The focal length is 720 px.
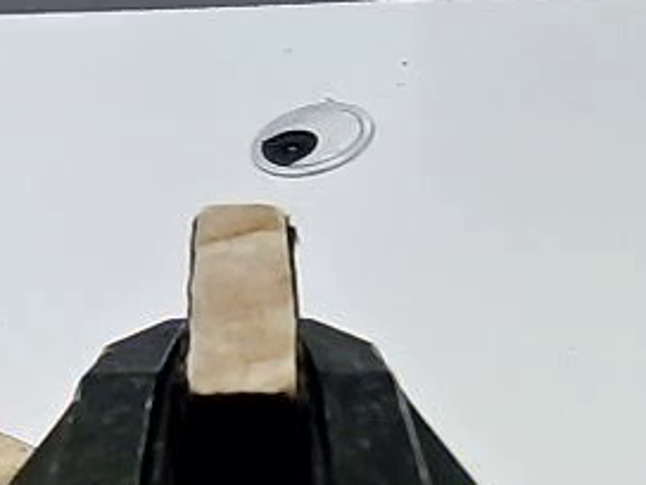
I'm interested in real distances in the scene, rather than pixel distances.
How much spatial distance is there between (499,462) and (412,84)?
0.210 m

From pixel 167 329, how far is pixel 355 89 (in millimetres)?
298

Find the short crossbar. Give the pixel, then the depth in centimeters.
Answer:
(243, 288), 8.8 centimeters

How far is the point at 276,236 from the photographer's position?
9.8cm

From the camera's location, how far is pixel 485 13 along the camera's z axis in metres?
0.396

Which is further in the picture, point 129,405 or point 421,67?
point 421,67

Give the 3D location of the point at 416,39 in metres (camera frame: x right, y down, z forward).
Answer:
(0.048, -0.105, 0.394)

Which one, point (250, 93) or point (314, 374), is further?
point (250, 93)

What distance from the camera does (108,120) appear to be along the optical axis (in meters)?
0.405

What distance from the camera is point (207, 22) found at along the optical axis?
46.8 centimetres

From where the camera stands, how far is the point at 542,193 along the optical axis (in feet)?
0.937

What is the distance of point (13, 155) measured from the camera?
39.9 centimetres

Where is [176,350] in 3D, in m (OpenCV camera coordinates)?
(-0.017, 0.013, 0.083)

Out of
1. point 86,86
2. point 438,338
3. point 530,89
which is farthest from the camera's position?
point 86,86

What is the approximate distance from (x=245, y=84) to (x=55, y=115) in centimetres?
12.0

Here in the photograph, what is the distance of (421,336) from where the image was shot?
0.244 meters

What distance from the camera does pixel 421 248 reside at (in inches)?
10.88

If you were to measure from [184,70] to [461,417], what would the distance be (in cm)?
28.9
